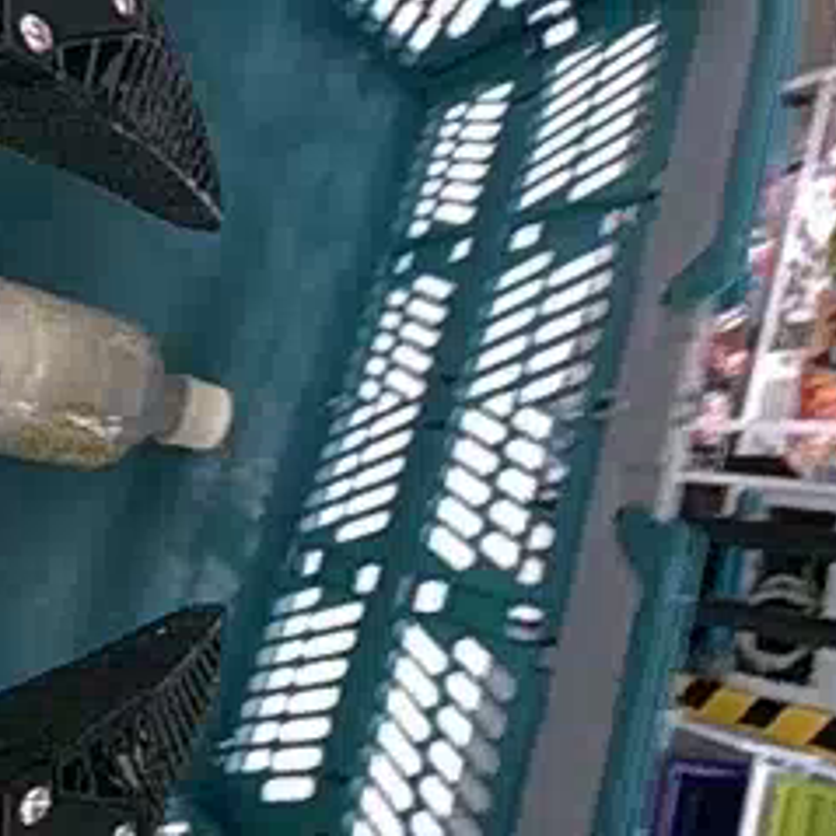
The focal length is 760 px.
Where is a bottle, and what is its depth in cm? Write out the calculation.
Location: (54, 379)
Edge pixels: (38, 459), (69, 301)
Apparent size = sqrt((69 - 38)**2 + (459 - 301)**2) = 161 px
True size ~ 6.2 cm
Distance = focal length * true size / apparent size = 760 * 6.2 / 161 = 29.3 cm
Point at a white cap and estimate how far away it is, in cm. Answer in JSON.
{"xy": [201, 428], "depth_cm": 35.4}
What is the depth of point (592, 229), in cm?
33.5
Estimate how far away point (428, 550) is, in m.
0.33
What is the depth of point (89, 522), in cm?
35.0
